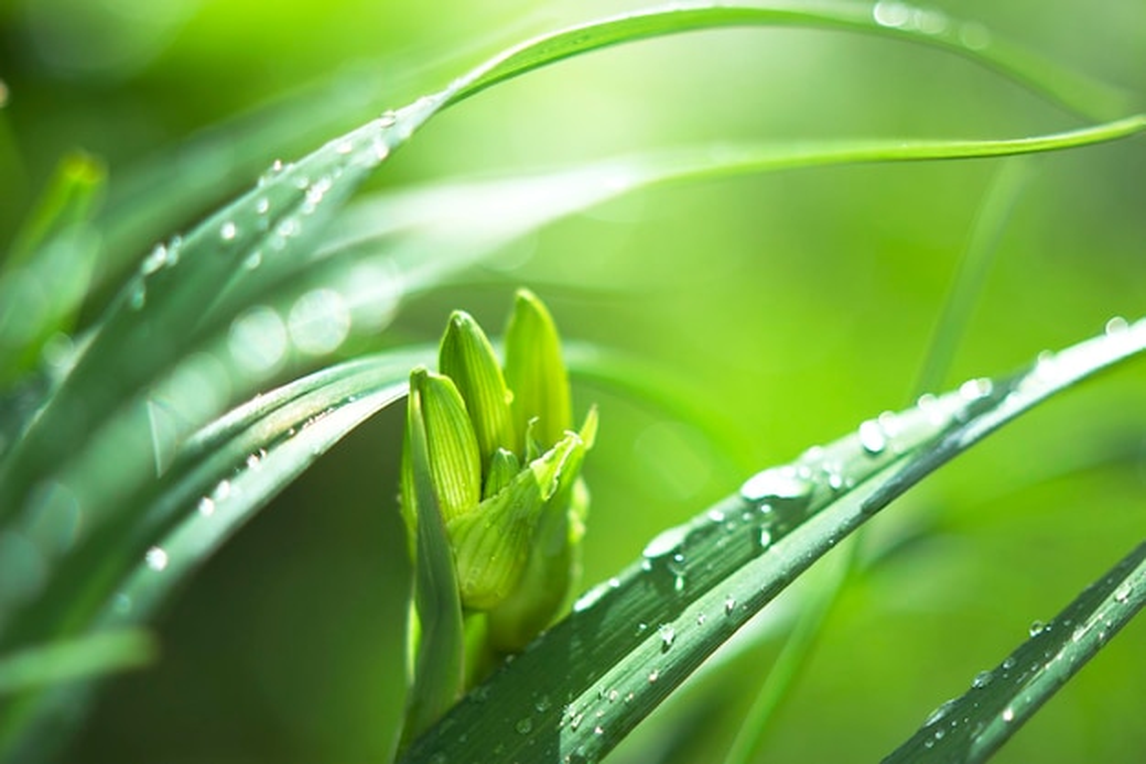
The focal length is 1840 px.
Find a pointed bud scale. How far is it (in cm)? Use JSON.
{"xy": [508, 528], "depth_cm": 19.1}
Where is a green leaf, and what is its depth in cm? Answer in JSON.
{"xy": [432, 576], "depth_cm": 18.7}
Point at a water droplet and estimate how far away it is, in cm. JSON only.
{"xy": [777, 486], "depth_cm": 20.0}
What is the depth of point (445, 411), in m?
0.19
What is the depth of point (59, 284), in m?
0.26
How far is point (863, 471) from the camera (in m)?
0.20
